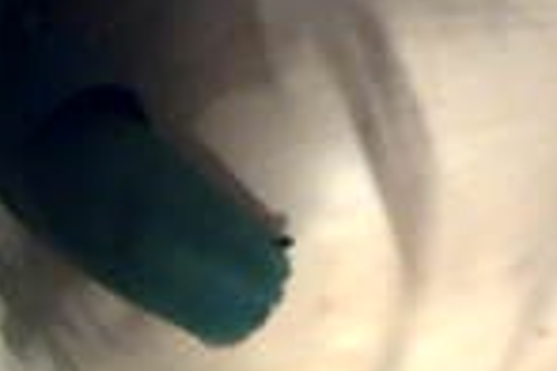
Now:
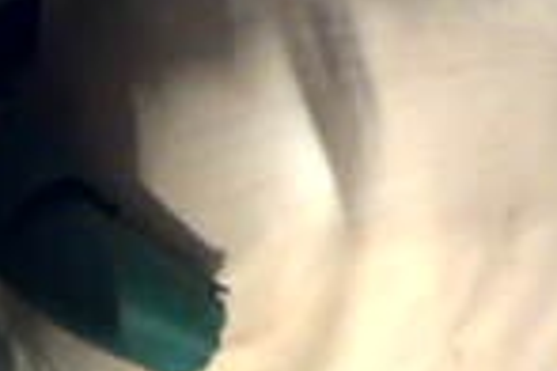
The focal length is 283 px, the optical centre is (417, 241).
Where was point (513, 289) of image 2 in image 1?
out of view
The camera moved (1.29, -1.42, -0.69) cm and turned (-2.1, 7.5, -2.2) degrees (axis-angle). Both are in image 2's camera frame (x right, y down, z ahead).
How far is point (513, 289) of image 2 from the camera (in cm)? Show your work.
Same point in image 1: out of view, so can't triangulate
Depth ≈ 14.3 cm
